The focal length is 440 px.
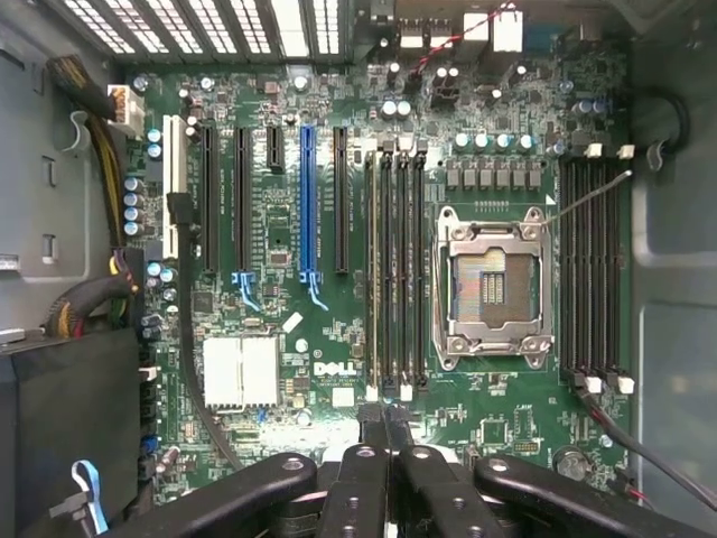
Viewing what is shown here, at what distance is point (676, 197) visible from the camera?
9.98 inches

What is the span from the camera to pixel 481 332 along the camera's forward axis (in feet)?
0.907

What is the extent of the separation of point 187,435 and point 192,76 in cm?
22.7

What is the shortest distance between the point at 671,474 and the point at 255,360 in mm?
229

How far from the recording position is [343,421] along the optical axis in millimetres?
279

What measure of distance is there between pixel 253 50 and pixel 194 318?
0.550ft

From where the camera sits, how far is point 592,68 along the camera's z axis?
0.284 meters

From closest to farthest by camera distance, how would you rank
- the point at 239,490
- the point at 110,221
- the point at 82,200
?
the point at 239,490, the point at 82,200, the point at 110,221

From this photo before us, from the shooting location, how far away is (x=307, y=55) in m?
0.270

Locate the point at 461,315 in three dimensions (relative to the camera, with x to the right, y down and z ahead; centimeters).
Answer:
(6.5, 2.6, 27.8)

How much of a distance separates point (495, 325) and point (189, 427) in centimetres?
20.4

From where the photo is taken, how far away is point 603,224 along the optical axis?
0.282 metres

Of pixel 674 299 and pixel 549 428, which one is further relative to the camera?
pixel 549 428

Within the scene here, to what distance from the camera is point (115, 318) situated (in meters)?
0.247

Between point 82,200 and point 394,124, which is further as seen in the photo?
point 394,124

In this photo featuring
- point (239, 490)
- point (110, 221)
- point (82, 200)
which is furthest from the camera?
point (110, 221)

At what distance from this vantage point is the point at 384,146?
0.260 meters

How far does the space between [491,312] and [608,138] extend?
135mm

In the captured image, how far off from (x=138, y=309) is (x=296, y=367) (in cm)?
10.2

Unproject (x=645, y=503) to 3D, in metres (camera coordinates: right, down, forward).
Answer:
(0.181, 0.144, 0.274)

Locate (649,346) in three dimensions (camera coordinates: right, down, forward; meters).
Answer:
(0.181, 0.045, 0.270)

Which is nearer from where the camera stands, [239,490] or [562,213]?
[239,490]

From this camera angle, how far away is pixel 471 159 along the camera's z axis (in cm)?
28.1
